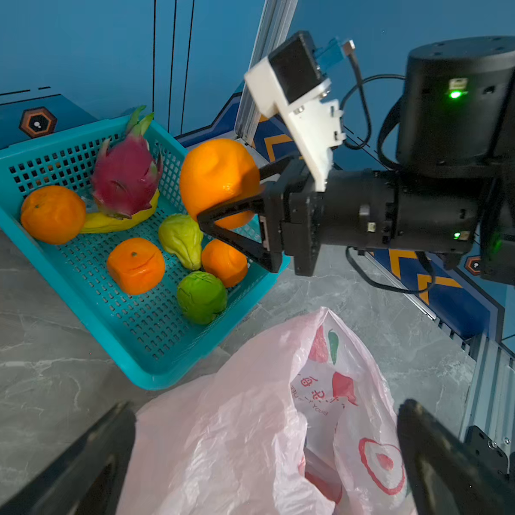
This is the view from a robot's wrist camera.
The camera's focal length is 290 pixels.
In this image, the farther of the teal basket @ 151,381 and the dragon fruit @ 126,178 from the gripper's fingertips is the dragon fruit.
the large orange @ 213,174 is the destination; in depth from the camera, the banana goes closer
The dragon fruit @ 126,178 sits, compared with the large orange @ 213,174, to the left in the photo.
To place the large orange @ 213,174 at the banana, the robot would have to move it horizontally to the left in the image.
